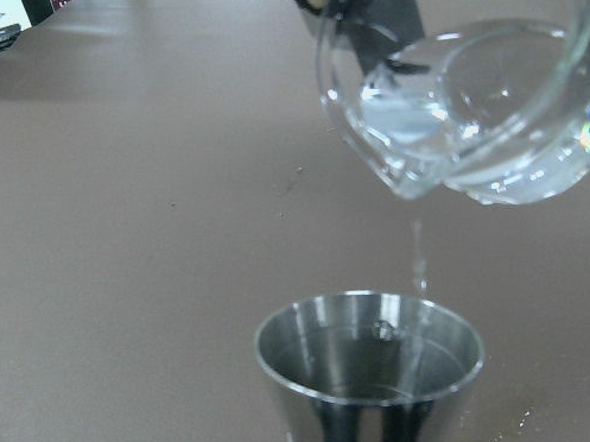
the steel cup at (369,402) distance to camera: 0.094 metres.
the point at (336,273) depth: 0.389 metres.
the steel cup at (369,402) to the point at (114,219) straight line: 0.402 metres.
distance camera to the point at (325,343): 0.131 metres.
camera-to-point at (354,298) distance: 0.130 metres.
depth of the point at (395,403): 0.093 metres.
